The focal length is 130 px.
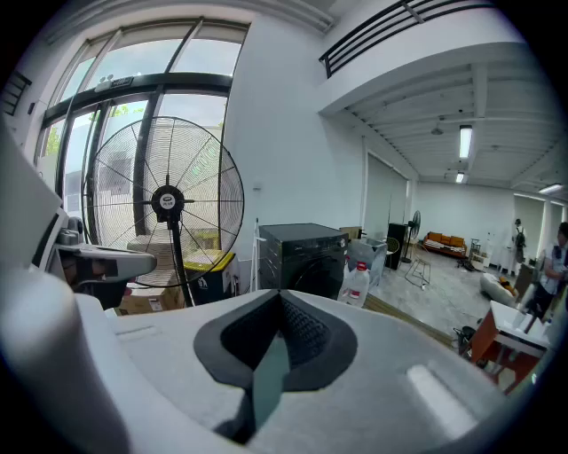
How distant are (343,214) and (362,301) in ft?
4.25

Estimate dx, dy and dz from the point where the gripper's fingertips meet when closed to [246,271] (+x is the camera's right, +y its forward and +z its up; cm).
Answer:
(-35.4, 114.4, -43.3)

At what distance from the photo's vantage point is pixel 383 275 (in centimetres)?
225.8

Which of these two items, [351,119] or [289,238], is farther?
[351,119]

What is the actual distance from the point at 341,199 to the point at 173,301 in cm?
233.8

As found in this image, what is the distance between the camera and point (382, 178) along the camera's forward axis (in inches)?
108.76

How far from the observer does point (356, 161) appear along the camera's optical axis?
1.99 m

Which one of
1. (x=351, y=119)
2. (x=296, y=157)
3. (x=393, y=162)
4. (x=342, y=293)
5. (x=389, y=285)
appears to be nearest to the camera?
(x=342, y=293)

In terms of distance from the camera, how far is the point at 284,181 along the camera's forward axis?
146.7 cm

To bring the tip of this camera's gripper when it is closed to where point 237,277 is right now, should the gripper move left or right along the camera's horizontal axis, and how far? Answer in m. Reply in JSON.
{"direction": "left", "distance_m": 0.458}

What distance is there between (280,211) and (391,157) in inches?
132.61

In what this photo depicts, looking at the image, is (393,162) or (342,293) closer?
(342,293)

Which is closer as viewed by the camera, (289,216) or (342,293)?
(342,293)

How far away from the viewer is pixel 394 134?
1.87 meters

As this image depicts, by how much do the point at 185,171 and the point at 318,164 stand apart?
1536 mm

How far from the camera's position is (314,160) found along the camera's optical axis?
5.252 feet

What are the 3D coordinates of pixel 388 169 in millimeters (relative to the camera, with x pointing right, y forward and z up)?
(2828, 2872, 1425)

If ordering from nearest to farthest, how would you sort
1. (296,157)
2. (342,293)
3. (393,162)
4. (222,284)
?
(222,284)
(342,293)
(296,157)
(393,162)

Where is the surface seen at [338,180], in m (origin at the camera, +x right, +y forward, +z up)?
(0.832, 1.845, 0.633)

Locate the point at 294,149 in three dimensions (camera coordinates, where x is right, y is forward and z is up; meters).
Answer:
(0.136, 1.453, 0.871)

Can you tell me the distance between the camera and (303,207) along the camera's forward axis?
1.64m

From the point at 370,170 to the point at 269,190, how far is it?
2.43 m

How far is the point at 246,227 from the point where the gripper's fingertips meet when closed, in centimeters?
130.7

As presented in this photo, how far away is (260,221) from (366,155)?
89.55 inches

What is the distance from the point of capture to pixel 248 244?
1.40m

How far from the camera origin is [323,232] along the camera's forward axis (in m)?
0.99

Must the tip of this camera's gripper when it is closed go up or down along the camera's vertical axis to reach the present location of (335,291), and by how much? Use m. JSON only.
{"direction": "down", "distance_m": 0.532}
